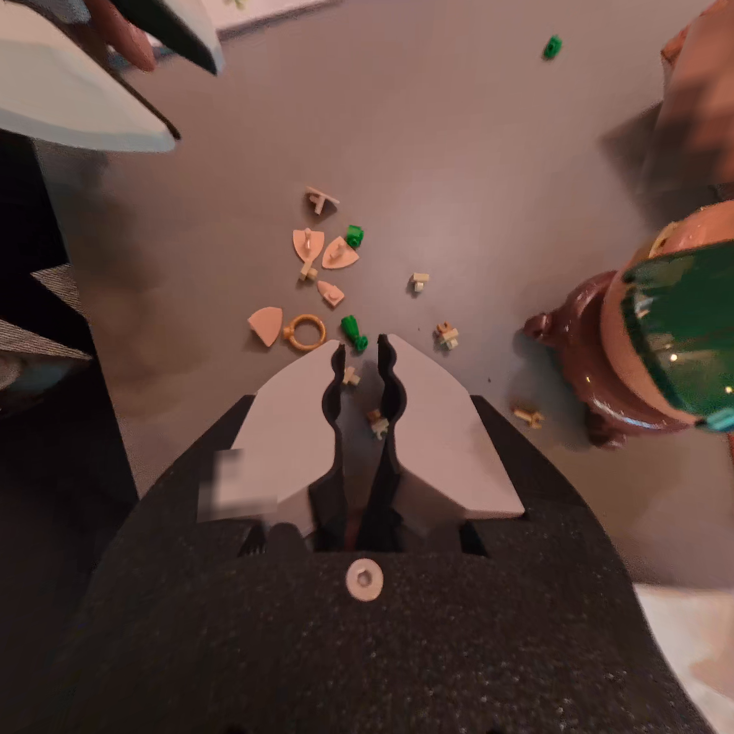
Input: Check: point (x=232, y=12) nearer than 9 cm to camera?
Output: No.
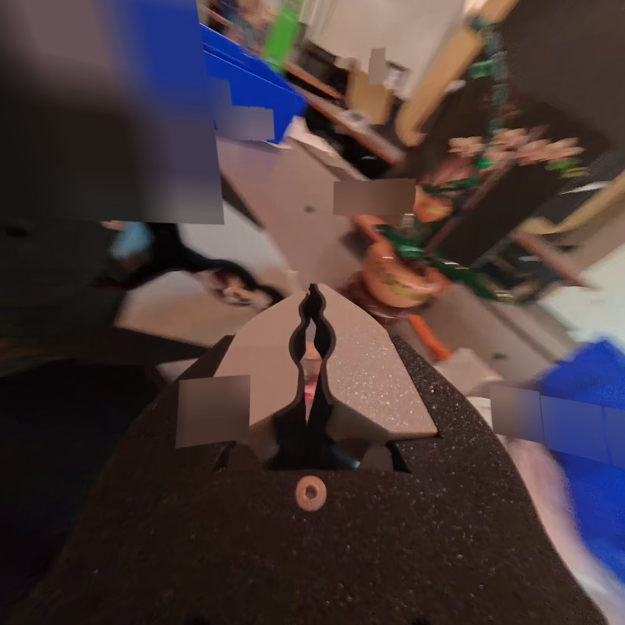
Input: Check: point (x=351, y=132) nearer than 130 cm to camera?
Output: No.
